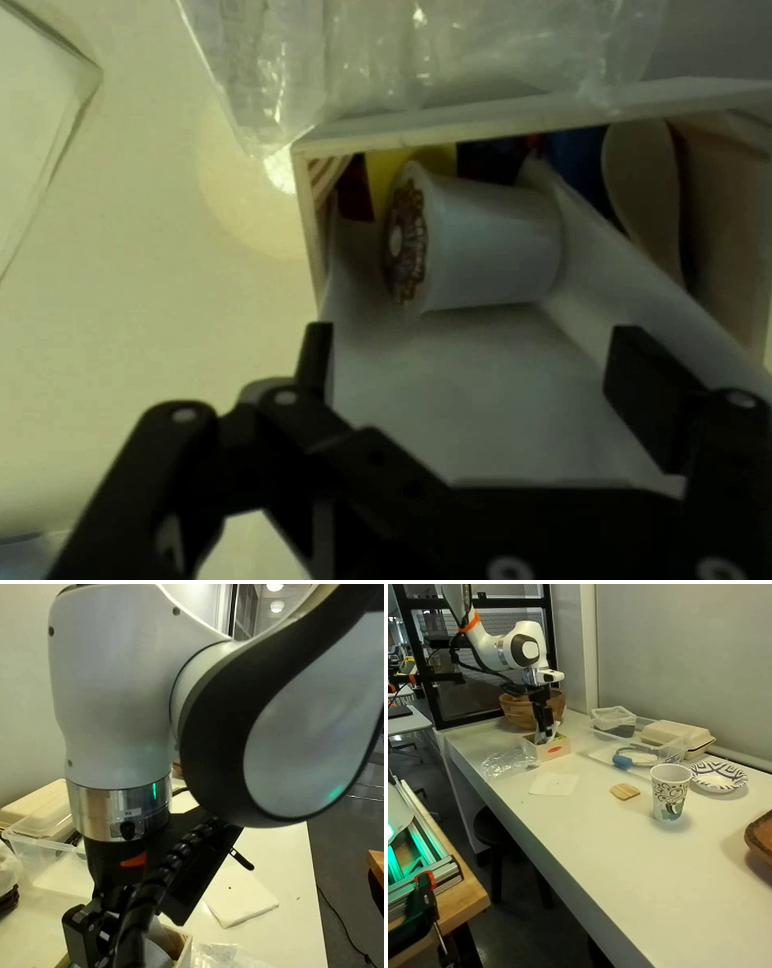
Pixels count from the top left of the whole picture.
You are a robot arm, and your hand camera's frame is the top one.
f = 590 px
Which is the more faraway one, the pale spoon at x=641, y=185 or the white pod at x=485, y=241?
The pale spoon.

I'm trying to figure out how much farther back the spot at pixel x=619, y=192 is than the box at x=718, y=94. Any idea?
5.1 centimeters.

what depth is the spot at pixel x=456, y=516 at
7.9 centimeters.

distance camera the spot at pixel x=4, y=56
21.1 centimeters.

